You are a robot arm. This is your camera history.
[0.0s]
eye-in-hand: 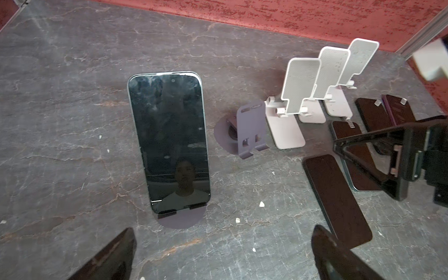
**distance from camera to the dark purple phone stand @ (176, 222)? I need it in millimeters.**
Roughly 264mm.

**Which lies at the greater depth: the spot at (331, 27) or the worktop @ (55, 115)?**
The spot at (331, 27).

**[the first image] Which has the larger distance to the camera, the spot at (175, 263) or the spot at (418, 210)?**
The spot at (418, 210).

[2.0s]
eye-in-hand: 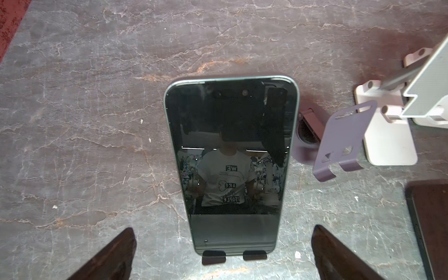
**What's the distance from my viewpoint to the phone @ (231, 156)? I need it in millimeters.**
Roughly 108mm.

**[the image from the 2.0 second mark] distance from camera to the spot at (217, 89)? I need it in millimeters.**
Roughly 88mm.

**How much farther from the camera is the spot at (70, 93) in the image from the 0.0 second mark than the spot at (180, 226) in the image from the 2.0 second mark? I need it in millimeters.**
98mm.

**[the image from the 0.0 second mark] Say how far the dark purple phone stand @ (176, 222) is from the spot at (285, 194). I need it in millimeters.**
Roughly 186mm.

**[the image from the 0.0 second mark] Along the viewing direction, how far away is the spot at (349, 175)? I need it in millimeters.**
Roughly 351mm.

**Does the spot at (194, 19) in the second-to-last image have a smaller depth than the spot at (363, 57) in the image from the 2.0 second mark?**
No.

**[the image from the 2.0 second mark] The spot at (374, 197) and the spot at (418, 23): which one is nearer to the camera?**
The spot at (374, 197).

